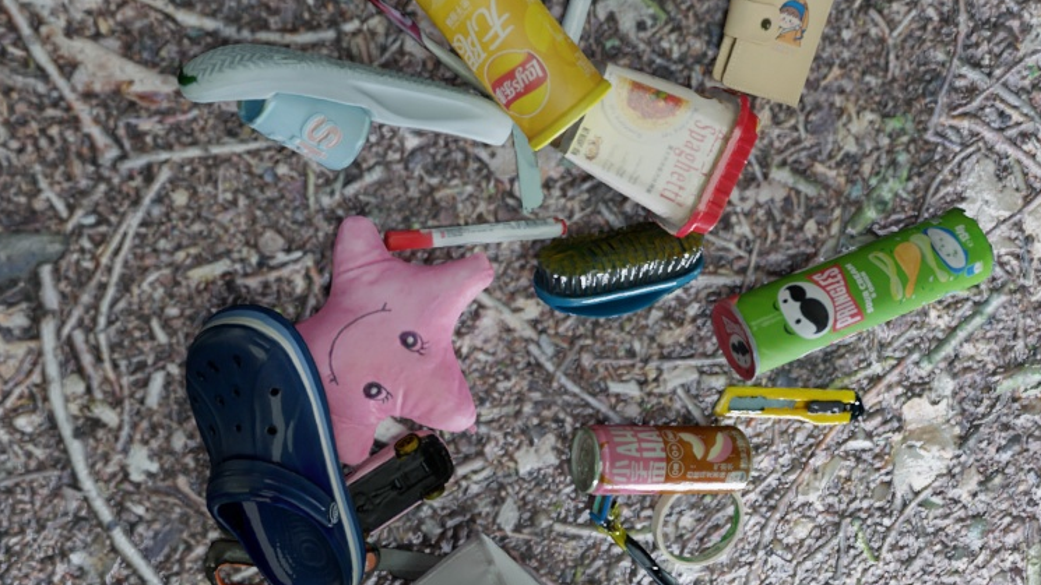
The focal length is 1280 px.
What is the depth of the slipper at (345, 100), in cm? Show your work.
Edges: (181, 71), (506, 142)
True size across the view ≈ 23.3 cm
Size in pixels = √((506 - 181)² + (142 - 71)²) = 333 px
Distance = focal length × true size / size in pixels = 1280 × 23.3 / 333 = 89.6 cm
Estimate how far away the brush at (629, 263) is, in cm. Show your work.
Edges: (534, 287), (702, 254)
True size across the view ≈ 13.7 cm
Size in pixels = √((702 - 534)² + (287 - 254)²) = 171 px
Distance = focal length × true size / size in pixels = 1280 × 13.7 / 171 = 102.5 cm
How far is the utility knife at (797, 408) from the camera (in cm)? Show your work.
Edges: (716, 403), (864, 408)
True size across the view ≈ 13.1 cm
Size in pixels = √((864 - 716)² + (408 - 403)²) = 148 px
Distance = focal length × true size / size in pixels = 1280 × 13.1 / 148 = 113.3 cm
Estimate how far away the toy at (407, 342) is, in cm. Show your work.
Edges: (354, 216), (354, 467)
True size across the view ≈ 18.9 cm
Size in pixels = 467 - 216 = 251 px
Distance = focal length × true size / size in pixels = 1280 × 18.9 / 251 = 96.4 cm
